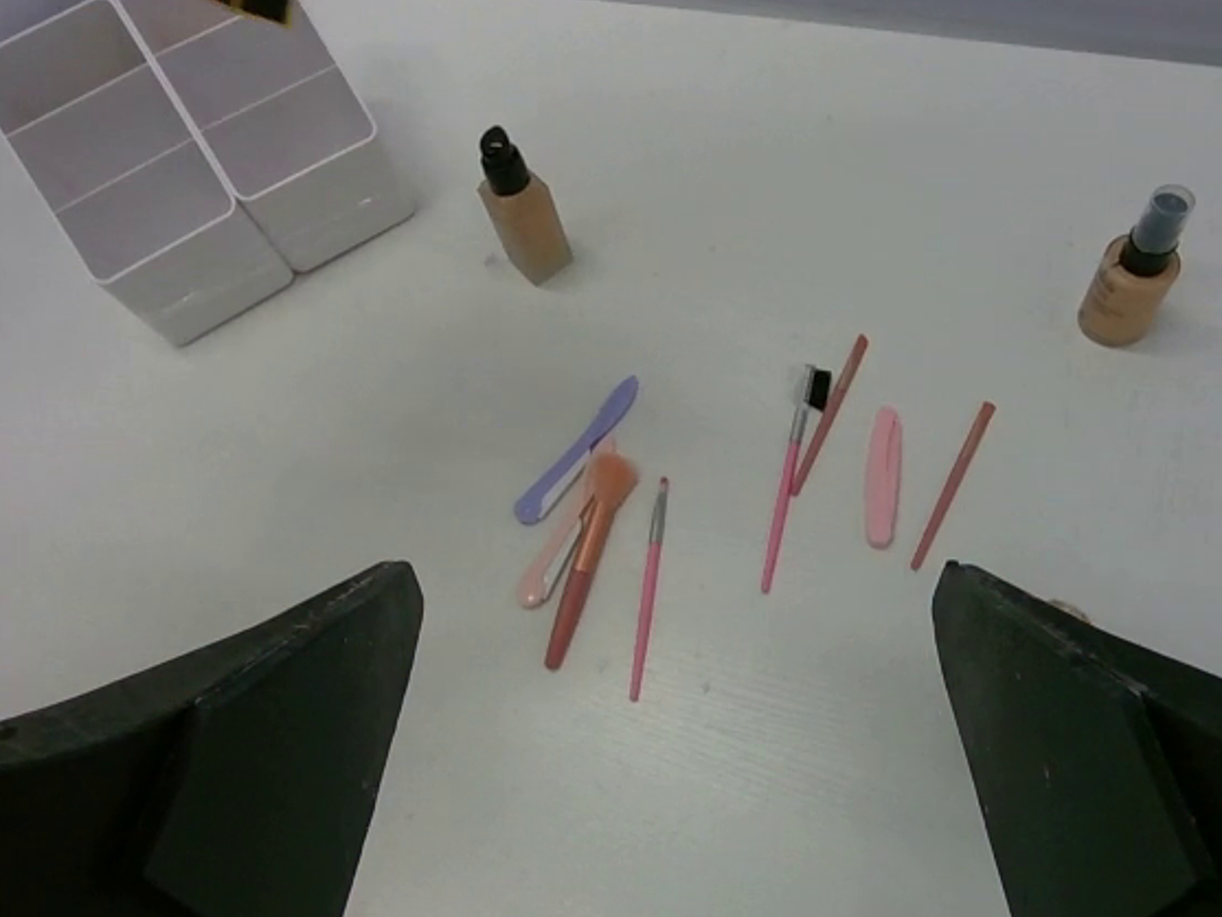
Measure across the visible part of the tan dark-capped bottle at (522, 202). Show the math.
Actual size ≈ 3.7 cm
Edge pixels: (492, 217), (549, 190)
Apparent size = sqrt((549 - 492)^2 + (217 - 190)^2) = 63 px
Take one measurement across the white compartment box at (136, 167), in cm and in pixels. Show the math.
Actual size ≈ 9.3 cm
Edge pixels: (57, 220), (190, 131)
Apparent size = sqrt((190 - 57)^2 + (220 - 131)^2) = 160 px
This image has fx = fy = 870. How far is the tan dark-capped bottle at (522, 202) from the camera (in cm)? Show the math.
Distance from the camera = focal length * actual size / apparent size = 870 * 3.7 / 63 = 51.1 cm
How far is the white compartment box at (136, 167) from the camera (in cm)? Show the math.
Distance from the camera = focal length * actual size / apparent size = 870 * 9.3 / 160 = 50.6 cm
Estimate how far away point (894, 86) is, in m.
0.58
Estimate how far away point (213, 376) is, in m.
0.55
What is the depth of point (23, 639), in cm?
47.8
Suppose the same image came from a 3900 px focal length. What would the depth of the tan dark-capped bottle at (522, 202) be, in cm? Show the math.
Distance from the camera = focal length * actual size / apparent size = 3900 * 3.7 / 63 = 229.0 cm
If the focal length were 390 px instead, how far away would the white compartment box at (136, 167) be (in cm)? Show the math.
Distance from the camera = focal length * actual size / apparent size = 390 * 9.3 / 160 = 22.7 cm
